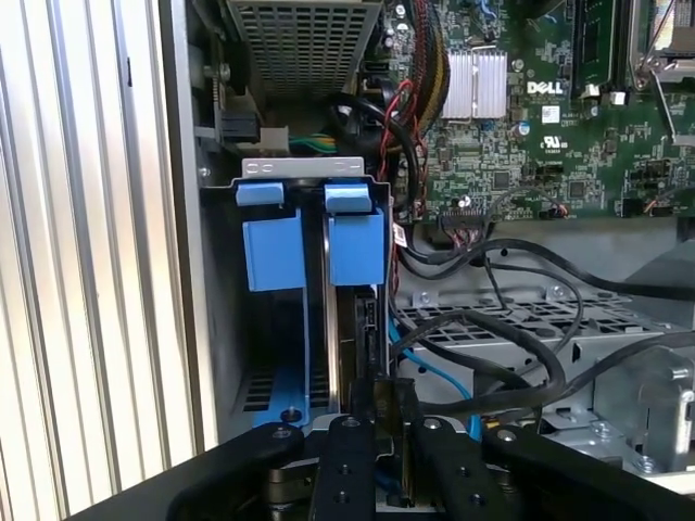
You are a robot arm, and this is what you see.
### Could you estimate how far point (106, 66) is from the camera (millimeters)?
283 millimeters

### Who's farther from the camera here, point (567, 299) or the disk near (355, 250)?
point (567, 299)

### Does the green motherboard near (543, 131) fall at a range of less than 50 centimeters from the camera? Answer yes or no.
yes

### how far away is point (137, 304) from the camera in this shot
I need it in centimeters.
30.5 centimeters

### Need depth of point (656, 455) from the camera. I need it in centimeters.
19.7 centimeters

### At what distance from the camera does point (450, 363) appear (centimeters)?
22.8 centimeters

